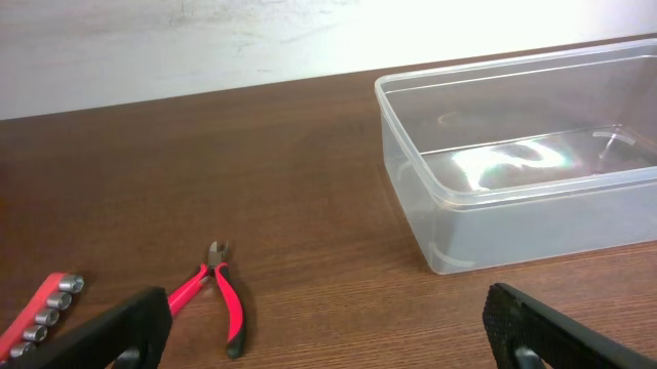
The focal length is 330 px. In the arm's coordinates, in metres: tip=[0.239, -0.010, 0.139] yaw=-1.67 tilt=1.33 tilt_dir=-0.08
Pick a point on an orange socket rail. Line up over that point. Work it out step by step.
Orange socket rail: pixel (38, 313)
Spot straight below the gripper: below the image
Error right in the image ~ -0.235 m
Error up in the image ~ 0.079 m
Image right, in the arm's axes = (cos(yaw), sin(yaw)) = (cos(-1.67), sin(-1.67)) = (-0.099, -0.995)
Image up, in the arm's axes = (-sin(yaw), cos(yaw)) = (0.995, -0.099)
Move = error right * image right + error up * image up = -0.235 * (-0.099, -0.995) + 0.079 * (0.995, -0.099) = (0.102, 0.226) m
Target = tip + move = (0.239, -0.010) + (0.102, 0.226) = (0.341, 0.216) m
Length of the move = sqrt(0.102**2 + 0.226**2) = 0.248 m
Lined up before moving (within 0.02 m)? 0.248 >= 0.02, so no
